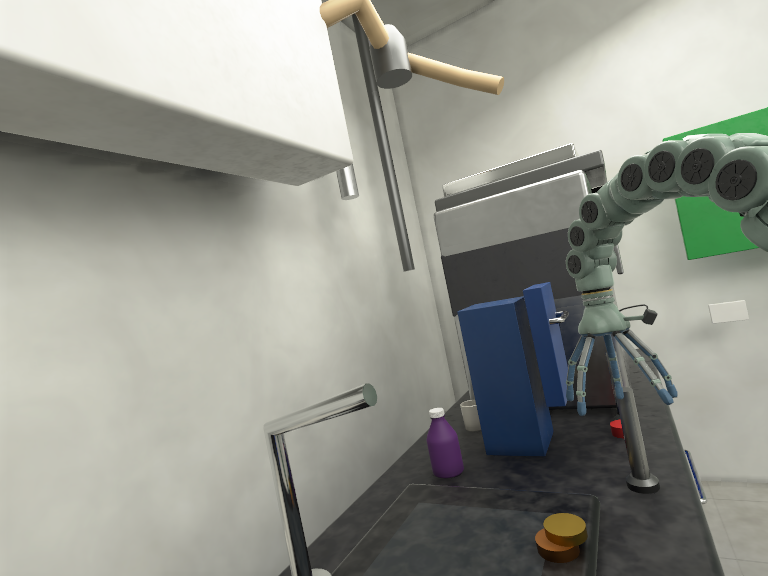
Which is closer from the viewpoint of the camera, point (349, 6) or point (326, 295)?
point (349, 6)

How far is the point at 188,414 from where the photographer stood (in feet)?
4.33

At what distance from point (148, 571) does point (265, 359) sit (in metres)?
0.72

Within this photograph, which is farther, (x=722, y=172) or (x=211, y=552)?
(x=211, y=552)

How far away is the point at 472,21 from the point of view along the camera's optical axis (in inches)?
112.31

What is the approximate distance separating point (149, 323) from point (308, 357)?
0.72m

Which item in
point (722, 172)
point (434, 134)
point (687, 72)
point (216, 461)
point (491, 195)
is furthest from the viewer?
point (434, 134)

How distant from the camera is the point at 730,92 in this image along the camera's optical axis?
7.340ft

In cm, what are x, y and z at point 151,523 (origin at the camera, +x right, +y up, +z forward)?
(-64.9, -65.7, 116.8)

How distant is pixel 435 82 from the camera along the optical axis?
301.6 cm

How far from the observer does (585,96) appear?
2567 mm

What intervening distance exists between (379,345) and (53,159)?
165.8 centimetres

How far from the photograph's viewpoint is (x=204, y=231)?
1.49m

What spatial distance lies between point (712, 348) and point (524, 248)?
1.71m

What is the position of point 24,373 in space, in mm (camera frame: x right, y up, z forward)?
(-848, -202, 987)

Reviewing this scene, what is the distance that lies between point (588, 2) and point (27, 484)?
3.36 meters

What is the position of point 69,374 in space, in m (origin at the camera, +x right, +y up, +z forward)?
(-0.800, -0.220, 1.064)

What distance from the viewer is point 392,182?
2.50 metres

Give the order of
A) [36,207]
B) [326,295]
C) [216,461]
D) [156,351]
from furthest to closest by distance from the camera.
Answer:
1. [326,295]
2. [216,461]
3. [156,351]
4. [36,207]

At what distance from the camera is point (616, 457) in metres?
1.09

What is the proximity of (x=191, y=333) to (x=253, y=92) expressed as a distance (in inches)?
30.53

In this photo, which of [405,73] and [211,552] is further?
[405,73]

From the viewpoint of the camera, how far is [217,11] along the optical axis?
1114 millimetres
